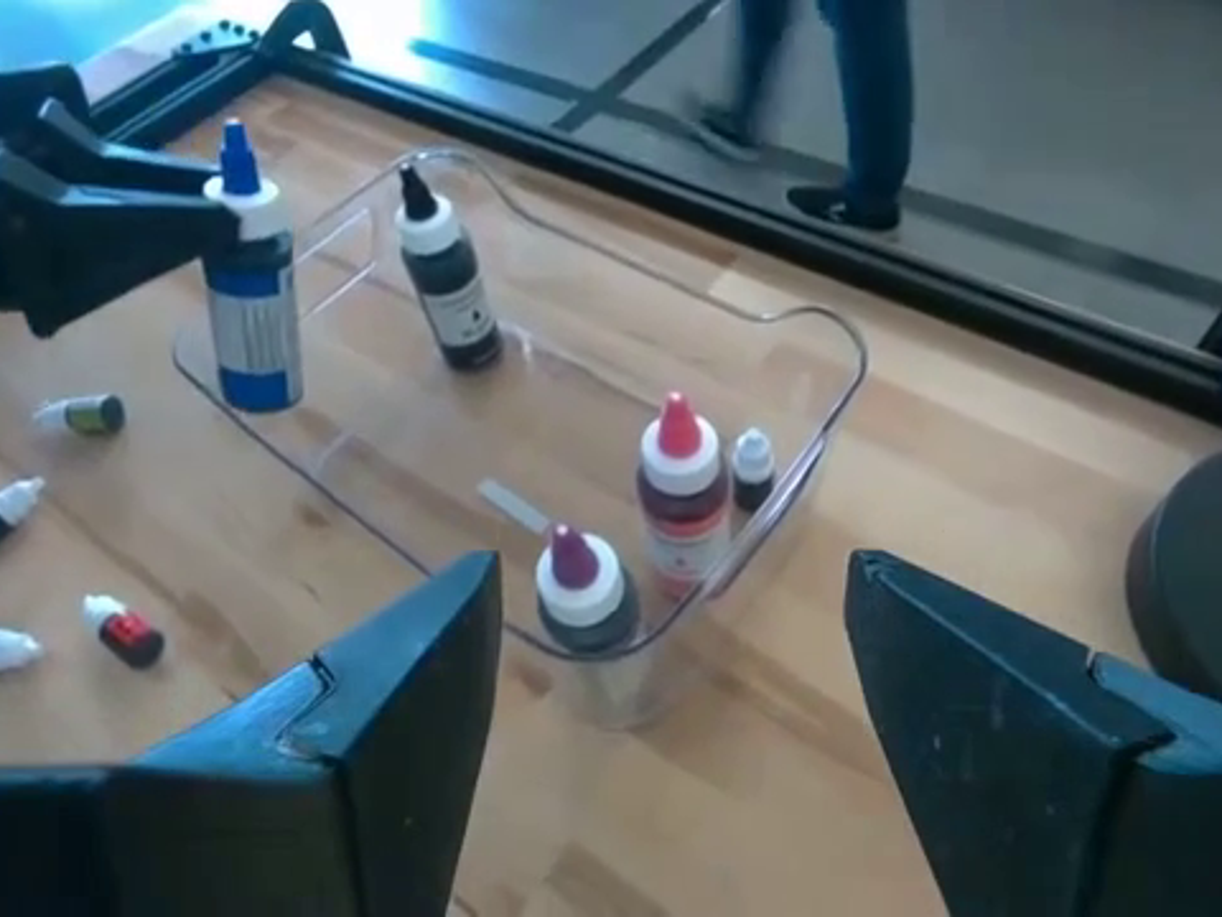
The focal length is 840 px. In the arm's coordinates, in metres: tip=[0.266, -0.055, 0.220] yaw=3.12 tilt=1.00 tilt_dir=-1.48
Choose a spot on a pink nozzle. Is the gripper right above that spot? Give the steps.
Pink nozzle: at (576, 564)
Where the gripper would land: (755, 892)
Error right in the picture ≈ -0.045 m
Error up in the picture ≈ 0.077 m
Picture right, in the arm's axes = (cos(yaw), sin(yaw)) = (cos(3.12), sin(3.12)) = (-1.000, 0.022)
Picture up, in the arm's axes = (-sin(yaw), cos(yaw)) = (-0.022, -1.000)
Move = error right · picture right + error up · picture up = -0.045 · (-1.000, 0.022) + 0.077 · (-0.022, -1.000) = (0.043, -0.078) m
Goal = tip + move = (0.266, -0.055) + (0.043, -0.078) = (0.309, -0.133) m
Distance to move = √(0.043² + (-0.078)²) = 0.089 m
Lined up (within 0.02 m)? 0.089 ≥ 0.02, so no
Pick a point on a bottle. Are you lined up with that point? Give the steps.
Bottle: at (441, 255)
Where the gripper would land: (755, 892)
Error right in the picture ≈ -0.120 m
Error up in the picture ≈ 0.258 m
Picture right, in the arm's axes = (cos(yaw), sin(yaw)) = (cos(3.12), sin(3.12)) = (-1.000, 0.022)
Picture up, in the arm's axes = (-sin(yaw), cos(yaw)) = (-0.022, -1.000)
Move = error right · picture right + error up · picture up = -0.120 · (-1.000, 0.022) + 0.258 · (-0.022, -1.000) = (0.114, -0.261) m
Goal = tip + move = (0.266, -0.055) + (0.114, -0.261) = (0.380, -0.316) m
Distance to move = √(0.114² + (-0.261)²) = 0.285 m
Lined up (within 0.02 m)? 0.285 ≥ 0.02, so no
